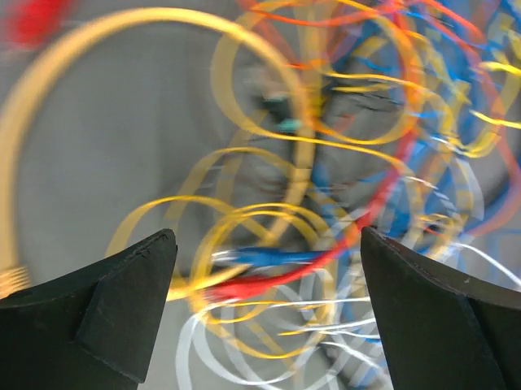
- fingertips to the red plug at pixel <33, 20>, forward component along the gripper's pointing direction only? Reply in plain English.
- The forward offset of the red plug at pixel <33, 20> from the gripper's fingertips along the approach axis is 0.075 metres.
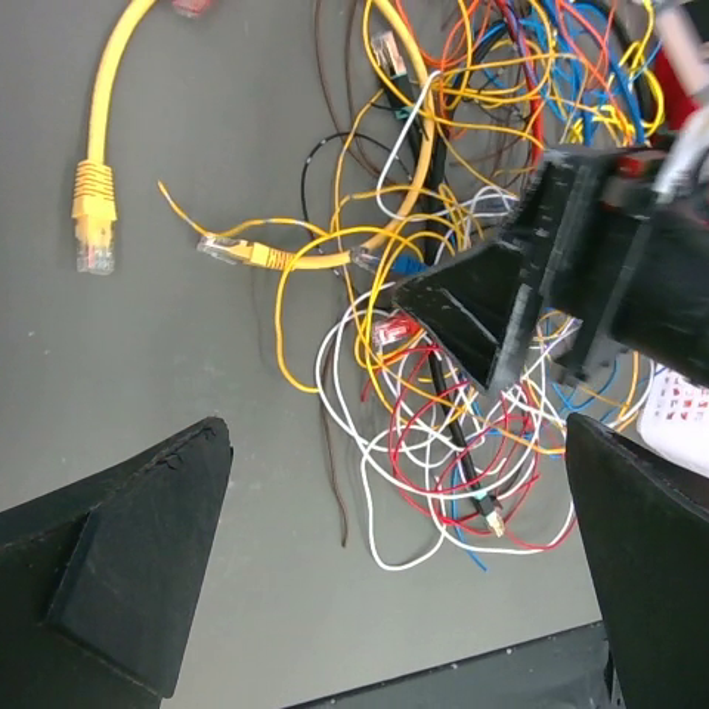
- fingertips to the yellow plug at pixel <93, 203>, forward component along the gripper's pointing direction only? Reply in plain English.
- The forward offset of the yellow plug at pixel <93, 203> from the gripper's fingertips along the approach axis is 0.104 metres.
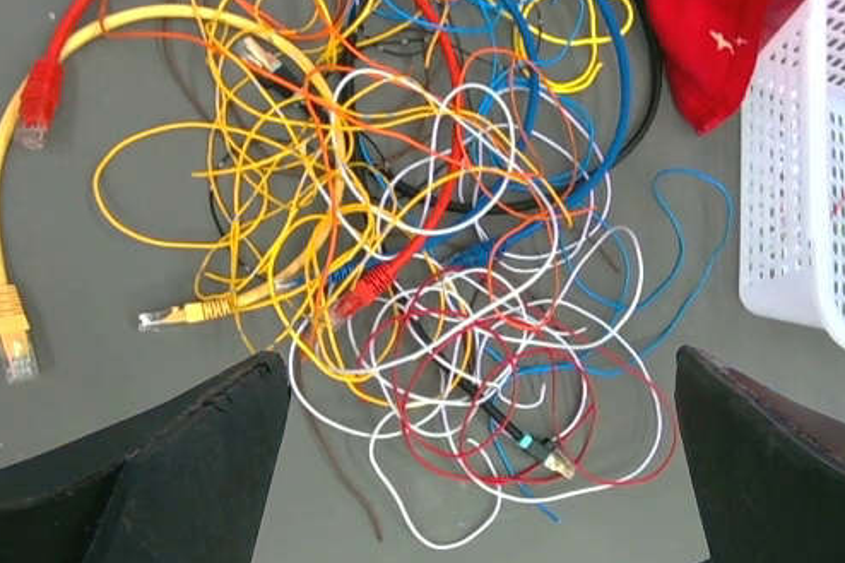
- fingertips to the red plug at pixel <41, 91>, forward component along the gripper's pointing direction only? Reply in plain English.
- The forward offset of the red plug at pixel <41, 91> from the gripper's fingertips along the approach axis is 0.175 metres.
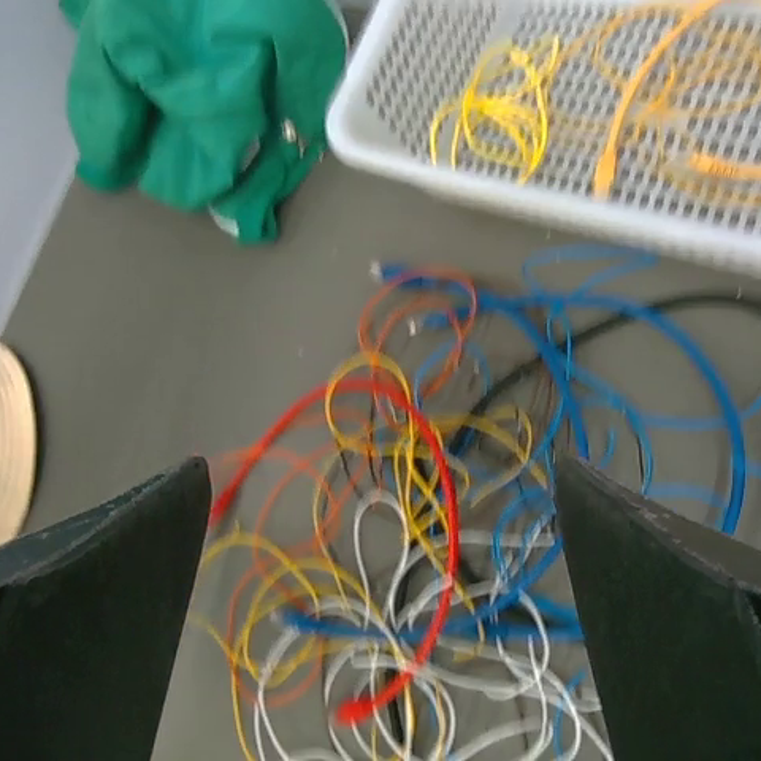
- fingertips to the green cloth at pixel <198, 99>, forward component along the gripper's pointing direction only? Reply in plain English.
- The forward offset of the green cloth at pixel <198, 99> from the gripper's fingertips along the approach axis is 0.362 metres.
